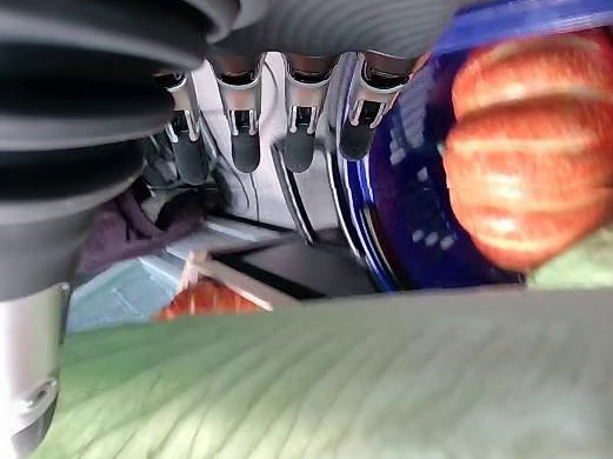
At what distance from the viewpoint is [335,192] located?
0.419m

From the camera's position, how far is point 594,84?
0.319 m

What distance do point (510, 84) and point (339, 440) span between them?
0.340 m

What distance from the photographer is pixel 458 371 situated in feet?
0.364

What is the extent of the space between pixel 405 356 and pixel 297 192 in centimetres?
36.9

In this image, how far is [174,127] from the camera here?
141 mm

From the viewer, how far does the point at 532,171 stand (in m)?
0.332

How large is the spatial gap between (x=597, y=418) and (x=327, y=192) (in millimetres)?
378

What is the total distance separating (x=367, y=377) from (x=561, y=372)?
0.171ft

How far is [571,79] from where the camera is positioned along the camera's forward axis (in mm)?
321

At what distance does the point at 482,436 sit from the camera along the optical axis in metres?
0.098

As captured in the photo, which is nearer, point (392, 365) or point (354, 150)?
point (392, 365)

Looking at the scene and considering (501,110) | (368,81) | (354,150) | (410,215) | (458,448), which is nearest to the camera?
(458,448)

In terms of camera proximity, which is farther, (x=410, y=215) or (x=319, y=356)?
(x=410, y=215)

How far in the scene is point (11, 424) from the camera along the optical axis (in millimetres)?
62

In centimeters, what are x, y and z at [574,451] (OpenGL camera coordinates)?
(6.5, -5.4, -9.3)

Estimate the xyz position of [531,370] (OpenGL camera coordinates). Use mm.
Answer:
(63, -40, -108)
